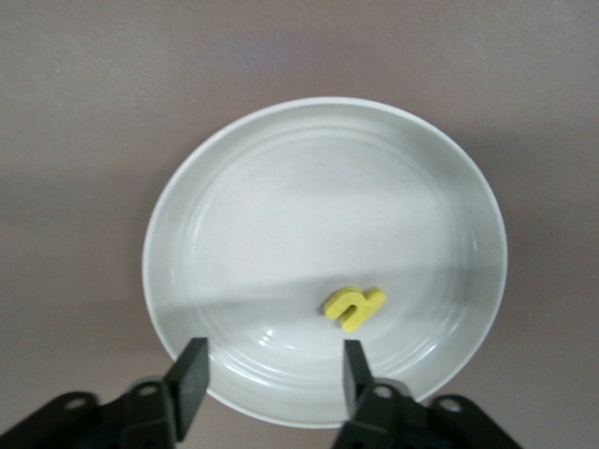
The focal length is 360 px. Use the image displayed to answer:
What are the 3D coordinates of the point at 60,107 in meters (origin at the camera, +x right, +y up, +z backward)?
(-0.128, 0.063, -0.190)

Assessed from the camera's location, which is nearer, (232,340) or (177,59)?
(177,59)

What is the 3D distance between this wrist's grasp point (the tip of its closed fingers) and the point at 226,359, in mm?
77

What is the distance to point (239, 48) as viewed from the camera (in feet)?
0.60

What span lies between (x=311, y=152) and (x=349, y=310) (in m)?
0.10

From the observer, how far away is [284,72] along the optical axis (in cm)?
18.8

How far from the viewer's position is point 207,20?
0.18 metres

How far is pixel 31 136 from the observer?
194 mm

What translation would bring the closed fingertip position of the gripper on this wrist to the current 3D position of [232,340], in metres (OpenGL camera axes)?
(-0.033, -0.012, -0.063)

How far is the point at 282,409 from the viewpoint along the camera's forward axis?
232 mm

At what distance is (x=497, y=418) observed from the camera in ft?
0.85

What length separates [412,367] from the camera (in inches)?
9.08

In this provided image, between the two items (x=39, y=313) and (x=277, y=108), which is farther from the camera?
(x=39, y=313)

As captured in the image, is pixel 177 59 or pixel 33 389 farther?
pixel 33 389

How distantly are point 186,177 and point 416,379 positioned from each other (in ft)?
0.61

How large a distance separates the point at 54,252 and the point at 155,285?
71 millimetres

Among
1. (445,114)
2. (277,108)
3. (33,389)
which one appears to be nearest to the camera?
(277,108)

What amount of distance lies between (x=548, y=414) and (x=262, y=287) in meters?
0.23

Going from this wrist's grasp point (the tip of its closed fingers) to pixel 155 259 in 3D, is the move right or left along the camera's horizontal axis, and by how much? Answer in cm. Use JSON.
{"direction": "left", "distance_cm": 6.8}

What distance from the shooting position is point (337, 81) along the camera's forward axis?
0.19 m

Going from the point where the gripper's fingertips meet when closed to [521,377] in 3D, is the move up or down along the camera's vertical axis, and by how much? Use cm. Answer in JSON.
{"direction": "down", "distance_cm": 4.6}

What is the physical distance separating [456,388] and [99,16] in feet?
1.02

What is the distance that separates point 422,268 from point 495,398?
4.82 inches

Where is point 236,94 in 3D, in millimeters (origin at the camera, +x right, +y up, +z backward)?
(-35, 70, -190)

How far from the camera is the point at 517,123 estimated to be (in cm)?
19.8

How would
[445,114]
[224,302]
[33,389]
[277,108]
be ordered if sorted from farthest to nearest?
[33,389] > [224,302] > [445,114] > [277,108]

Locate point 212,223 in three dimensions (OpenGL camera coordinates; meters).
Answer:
(-0.050, 0.002, -0.204)
